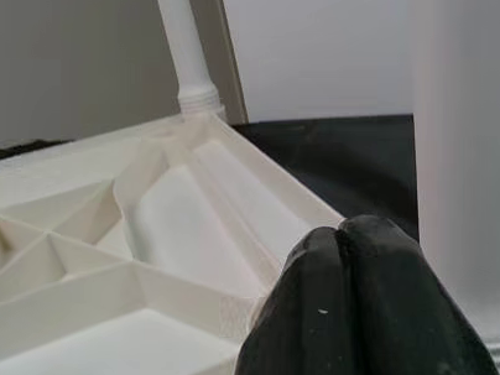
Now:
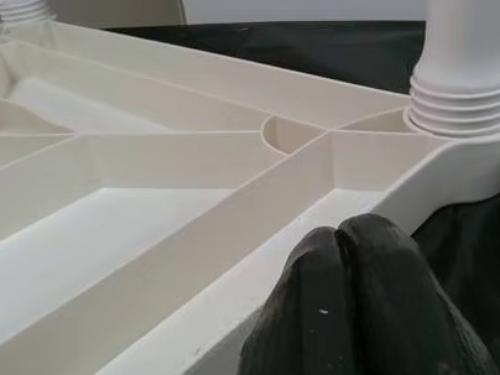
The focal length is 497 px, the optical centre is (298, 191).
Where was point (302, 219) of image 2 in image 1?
hidden
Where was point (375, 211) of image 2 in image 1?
hidden
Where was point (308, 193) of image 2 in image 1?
hidden
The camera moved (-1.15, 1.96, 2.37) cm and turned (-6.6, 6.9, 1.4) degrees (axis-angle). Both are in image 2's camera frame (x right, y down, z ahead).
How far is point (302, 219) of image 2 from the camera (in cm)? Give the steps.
Match in image 1: hidden, so can't triangulate
Depth by eye ≈ 20.7 cm
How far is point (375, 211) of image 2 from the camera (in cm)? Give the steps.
Match in image 1: hidden, so can't triangulate
Depth by eye ≈ 16.8 cm
